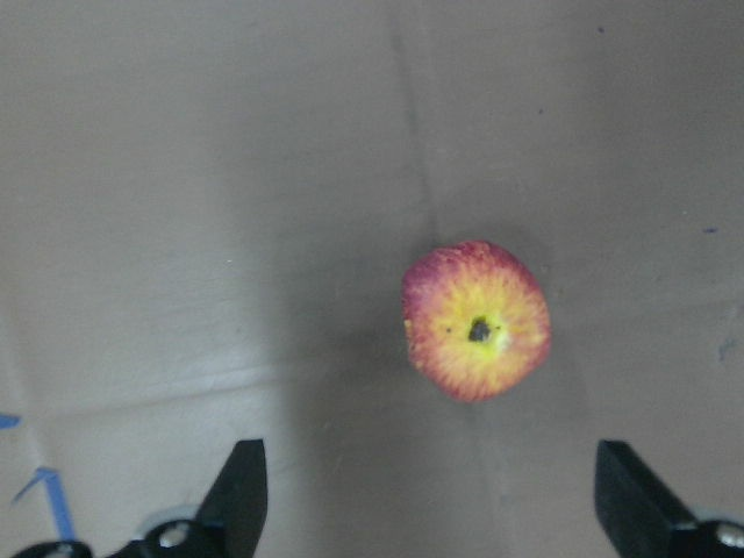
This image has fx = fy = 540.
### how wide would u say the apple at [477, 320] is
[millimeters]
72 millimeters

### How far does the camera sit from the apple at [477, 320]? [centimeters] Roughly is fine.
26 centimeters

